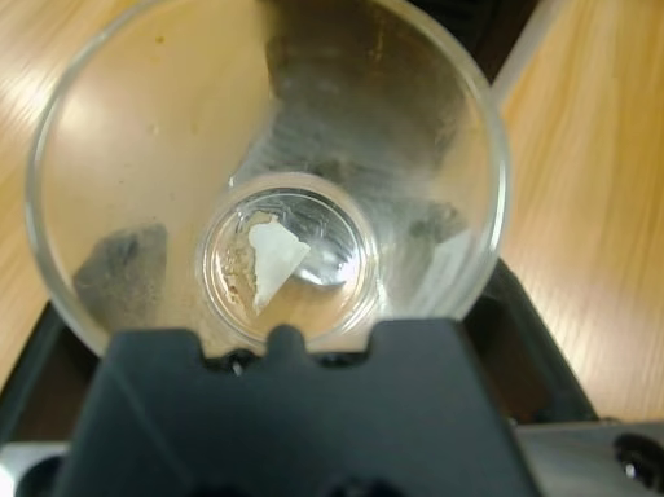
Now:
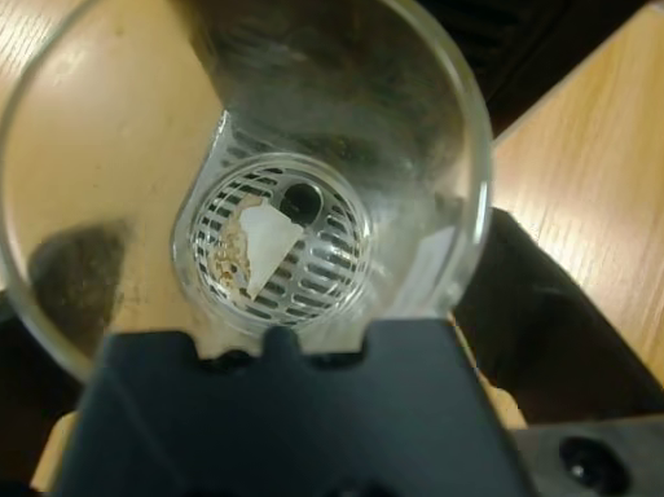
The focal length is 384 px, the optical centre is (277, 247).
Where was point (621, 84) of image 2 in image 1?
[574, 117]
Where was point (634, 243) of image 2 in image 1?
[592, 230]
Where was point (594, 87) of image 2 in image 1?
[553, 118]
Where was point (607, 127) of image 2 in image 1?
[564, 146]
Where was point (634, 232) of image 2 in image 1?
[591, 221]
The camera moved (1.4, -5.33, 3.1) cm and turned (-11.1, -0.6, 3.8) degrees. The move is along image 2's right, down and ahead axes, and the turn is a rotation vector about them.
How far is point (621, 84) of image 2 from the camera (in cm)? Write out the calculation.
Same point in image 1: (574, 117)
Lens distortion: small
Without the rotation = (574, 117) rotated by (11.1, 0.6, -3.8) degrees = (597, 3)
Parallax in y = 3 - 84 = -81 px
Pixels from centre = 3 - 247 = -244 px
Depth = (focal length × move down - pixels from centre × move ahead) / parallax = (384 × (-5.33) - (-244) × 3.1) / (-81) = (-2046.72 - (-756.4)) / (-81) = -1290.32 / (-81) = 15.9 cm
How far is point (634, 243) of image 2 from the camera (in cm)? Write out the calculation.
Same point in image 1: (592, 230)
Lens distortion: small
Without the rotation = (592, 230) rotated by (11.1, 0.6, -3.8) degrees = (605, 131)
Parallax in y = 131 - 243 = -112 px
Pixels from centre = 131 - 247 = -116 px
Depth = (focal length × move down - pixels from centre × move ahead) / parallax = (384 × (-5.33) - (-116) × 3.1) / (-112) = (-2046.72 - (-359.6)) / (-112) = -1687.12 / (-112) = 15.1 cm
